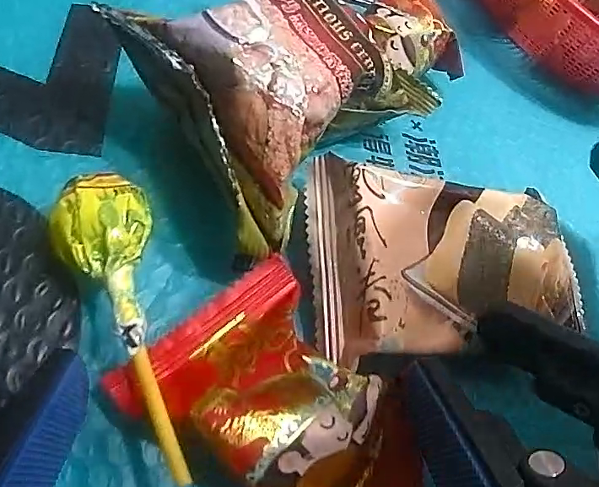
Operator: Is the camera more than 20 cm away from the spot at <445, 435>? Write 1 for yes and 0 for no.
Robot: 0
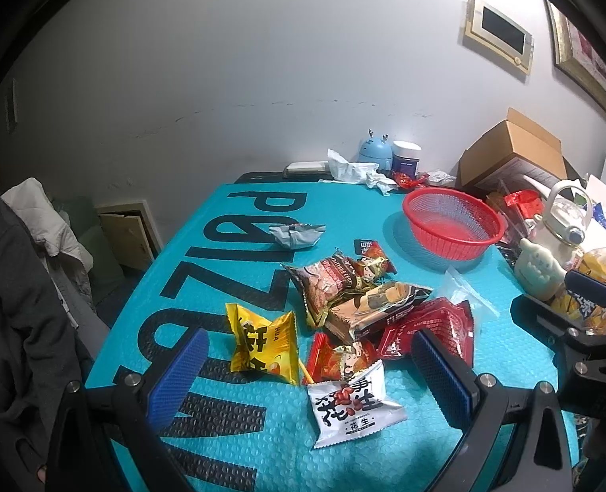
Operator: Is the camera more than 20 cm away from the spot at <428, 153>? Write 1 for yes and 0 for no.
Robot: 1
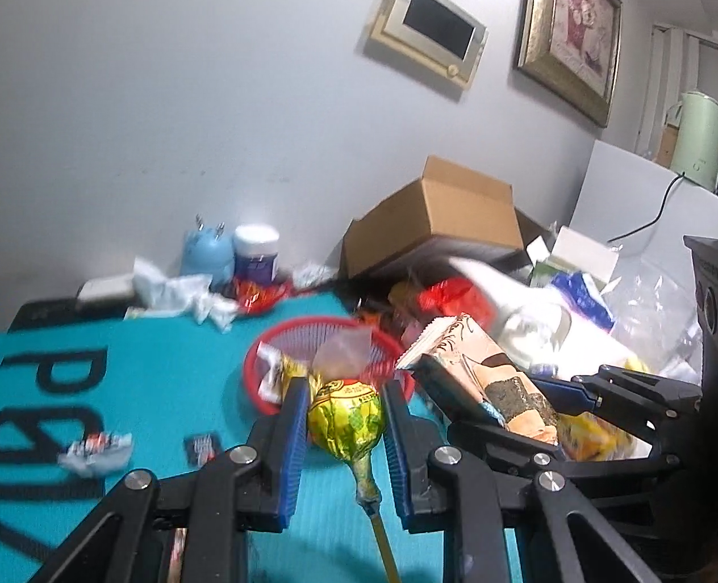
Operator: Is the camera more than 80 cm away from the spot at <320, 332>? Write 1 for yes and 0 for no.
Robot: 0
